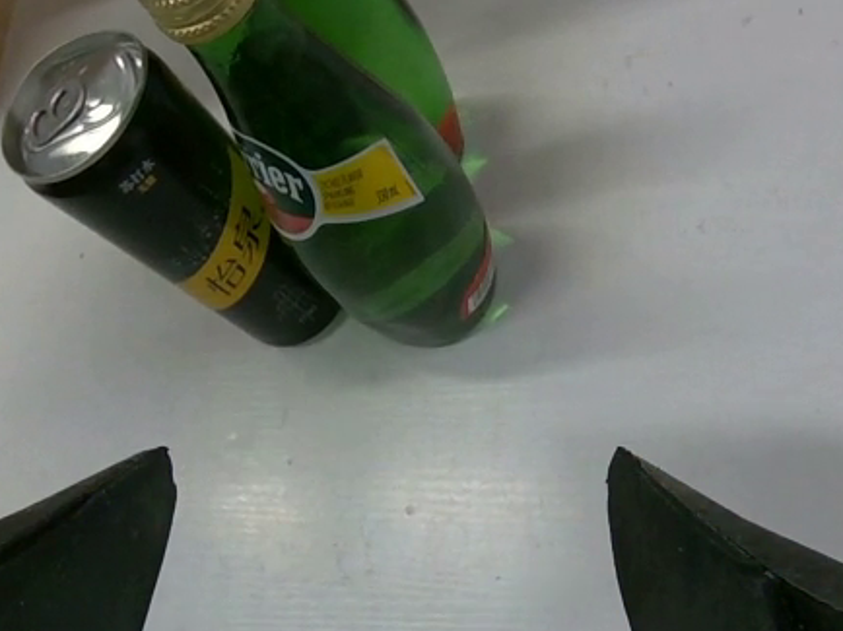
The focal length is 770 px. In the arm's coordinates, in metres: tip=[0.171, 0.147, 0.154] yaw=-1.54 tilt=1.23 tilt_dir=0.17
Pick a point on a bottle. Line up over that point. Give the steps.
Bottle: at (366, 191)
Going straight down, the gripper lands at: (552, 555)
Offset right in the image ≈ -0.026 m
Offset up in the image ≈ 0.096 m
Image right, in the arm's axes = (cos(yaw), sin(yaw)) = (cos(-1.54), sin(-1.54)) = (0.031, -1.000)
Image up, in the arm's axes = (-sin(yaw), cos(yaw)) = (1.000, 0.031)
Move = offset right * image right + offset up * image up = -0.026 * (0.031, -1.000) + 0.096 * (1.000, 0.031) = (0.095, 0.029) m
Goal = tip + move = (0.171, 0.147) + (0.095, 0.029) = (0.266, 0.176) m
Length of the move = sqrt(0.095^2 + 0.029^2) = 0.099 m
Already lined up (within 0.02 m)? 0.099 >= 0.02, so no
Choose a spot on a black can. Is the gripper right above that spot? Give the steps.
Black can: at (107, 136)
Going straight down, the gripper lands at: (552, 555)
Offset right in the image ≈ -0.093 m
Offset up in the image ≈ 0.108 m
Image right, in the arm's axes = (cos(yaw), sin(yaw)) = (cos(-1.54), sin(-1.54)) = (0.031, -1.000)
Image up, in the arm's axes = (-sin(yaw), cos(yaw)) = (1.000, 0.031)
Move = offset right * image right + offset up * image up = -0.093 * (0.031, -1.000) + 0.108 * (1.000, 0.031) = (0.105, 0.096) m
Goal = tip + move = (0.171, 0.147) + (0.105, 0.096) = (0.276, 0.243) m
Length of the move = sqrt(0.105^2 + 0.096^2) = 0.142 m
Lined up (within 0.02 m)? 0.142 >= 0.02, so no
